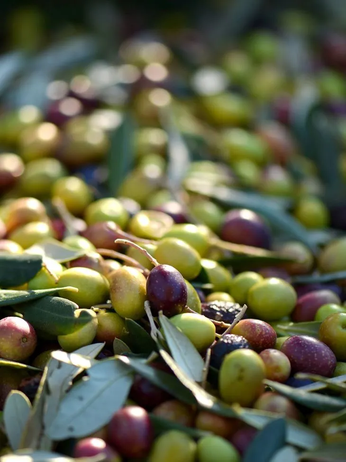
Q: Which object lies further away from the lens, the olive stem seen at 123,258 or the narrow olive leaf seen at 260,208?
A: the narrow olive leaf
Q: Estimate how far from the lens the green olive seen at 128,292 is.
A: about 29.3cm
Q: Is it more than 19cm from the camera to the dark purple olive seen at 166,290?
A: yes
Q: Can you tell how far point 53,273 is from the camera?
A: about 30.4cm
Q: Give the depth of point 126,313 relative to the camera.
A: about 29.4cm
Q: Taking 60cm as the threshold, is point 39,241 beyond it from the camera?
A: no
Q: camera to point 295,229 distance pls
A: about 38.2cm
